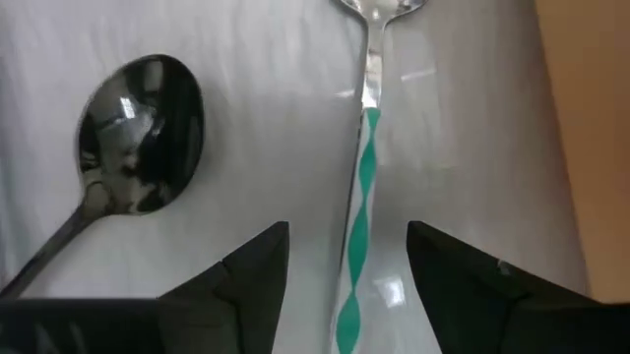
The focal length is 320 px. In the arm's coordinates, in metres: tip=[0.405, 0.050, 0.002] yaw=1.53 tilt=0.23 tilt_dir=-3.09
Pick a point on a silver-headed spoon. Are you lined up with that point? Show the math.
Silver-headed spoon: pixel (363, 156)
Where the gripper would land: (346, 229)
Error right in the image ≈ 0.006 m
Error up in the image ≈ 0.026 m
Image right, in the arm's axes = (cos(yaw), sin(yaw)) = (cos(1.53), sin(1.53)) = (0.041, 0.999)
Image up, in the arm's axes = (-sin(yaw), cos(yaw)) = (-0.999, 0.041)
Move = error right × image right + error up × image up = 0.006 × (0.041, 0.999) + 0.026 × (-0.999, 0.041) = (-0.026, 0.007) m
New position = tip + move = (0.405, 0.050) + (-0.026, 0.007) = (0.379, 0.057) m
Distance to move = √((-0.026)² + 0.007²) = 0.027 m
Lined up (within 0.02 m)? 0.027 ≥ 0.02, so no
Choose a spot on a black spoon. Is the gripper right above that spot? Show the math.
Black spoon: pixel (129, 124)
Where the gripper would land: (346, 229)
Error right in the image ≈ -0.065 m
Error up in the image ≈ 0.036 m
Image right, in the arm's axes = (cos(yaw), sin(yaw)) = (cos(1.53), sin(1.53)) = (0.041, 0.999)
Image up, in the arm's axes = (-sin(yaw), cos(yaw)) = (-0.999, 0.041)
Move = error right × image right + error up × image up = -0.065 × (0.041, 0.999) + 0.036 × (-0.999, 0.041) = (-0.039, -0.063) m
New position = tip + move = (0.405, 0.050) + (-0.039, -0.063) = (0.366, -0.013) m
Distance to move = √((-0.039)² + (-0.063)²) = 0.074 m
Lined up (within 0.02 m)? 0.074 ≥ 0.02, so no
